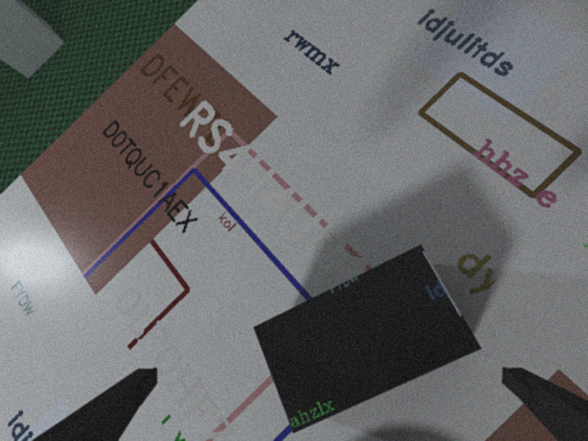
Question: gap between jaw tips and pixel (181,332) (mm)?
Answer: 148mm from the fingertips.

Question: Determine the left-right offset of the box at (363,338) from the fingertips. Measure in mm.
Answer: Around 19mm right.

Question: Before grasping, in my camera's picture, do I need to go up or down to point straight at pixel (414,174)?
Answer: Needs to go up.

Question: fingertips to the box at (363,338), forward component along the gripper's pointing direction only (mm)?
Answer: About 47mm along the axis.

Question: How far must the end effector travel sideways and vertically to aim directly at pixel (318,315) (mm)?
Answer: Shift 1mm left and 3mm up.

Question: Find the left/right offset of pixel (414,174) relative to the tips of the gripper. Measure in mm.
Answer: 59mm right.

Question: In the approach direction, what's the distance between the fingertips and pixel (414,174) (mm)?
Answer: 114mm along the approach axis.

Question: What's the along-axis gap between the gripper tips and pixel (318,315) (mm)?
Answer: 55mm forward.

